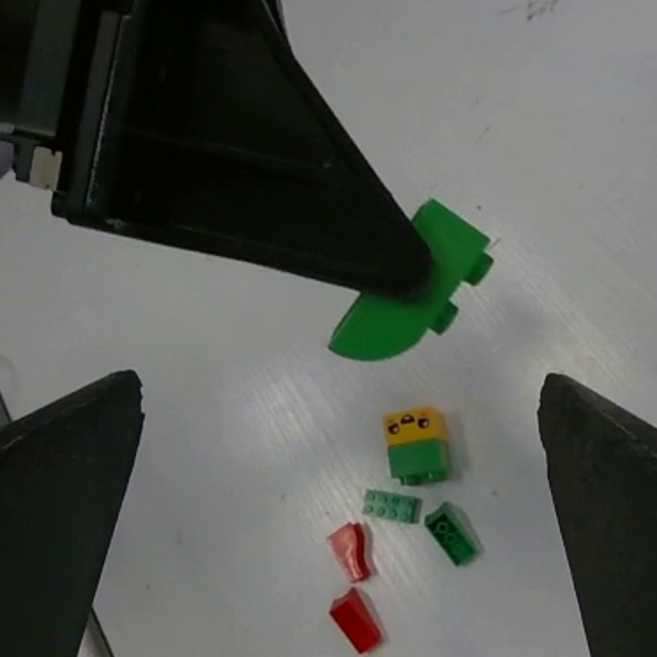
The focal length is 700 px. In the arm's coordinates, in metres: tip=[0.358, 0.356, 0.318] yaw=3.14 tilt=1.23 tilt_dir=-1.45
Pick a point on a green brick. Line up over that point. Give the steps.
Green brick: at (385, 505)
Going straight down, the gripper lands at: (522, 487)
Error right in the image ≈ -0.084 m
Error up in the image ≈ -0.009 m
Image right, in the arm's axes = (cos(yaw), sin(yaw)) = (cos(3.14), sin(3.14)) = (-1.000, 0.002)
Image up, in the arm's axes = (-sin(yaw), cos(yaw)) = (-0.002, -1.000)
Move = error right × image right + error up × image up = -0.084 × (-1.000, 0.002) + (-0.009) × (-0.002, -1.000) = (0.084, 0.009) m
Target = tip + move = (0.358, 0.356) + (0.084, 0.009) = (0.442, 0.365) m
Length of the move = √(0.084² + 0.009²) = 0.084 m
Lined up already (within 0.02 m)? 0.084 ≥ 0.02, so no
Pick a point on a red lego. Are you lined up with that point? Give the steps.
Red lego: at (350, 611)
Going straight down, the gripper lands at: (522, 487)
Error right in the image ≈ -0.105 m
Error up in the image ≈ -0.071 m
Image right, in the arm's axes = (cos(yaw), sin(yaw)) = (cos(3.14), sin(3.14)) = (-1.000, 0.002)
Image up, in the arm's axes = (-sin(yaw), cos(yaw)) = (-0.002, -1.000)
Move = error right × image right + error up × image up = -0.105 × (-1.000, 0.002) + (-0.071) × (-0.002, -1.000) = (0.105, 0.071) m
Target = tip + move = (0.358, 0.356) + (0.105, 0.071) = (0.463, 0.427) m
Length of the move = √(0.105² + 0.071²) = 0.127 m
Lined up (within 0.02 m)? 0.127 ≥ 0.02, so no
